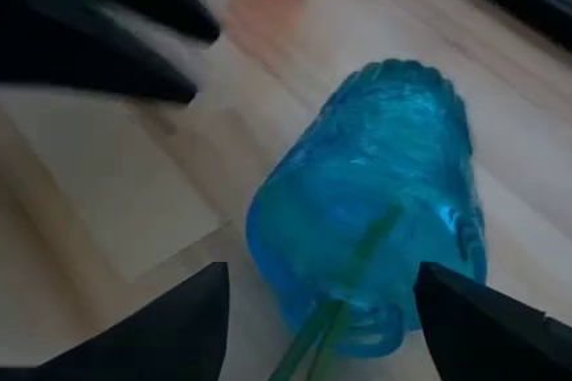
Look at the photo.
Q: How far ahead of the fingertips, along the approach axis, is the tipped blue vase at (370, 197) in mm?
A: 11
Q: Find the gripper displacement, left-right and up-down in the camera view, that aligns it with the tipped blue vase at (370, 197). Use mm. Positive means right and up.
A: [11, 18]
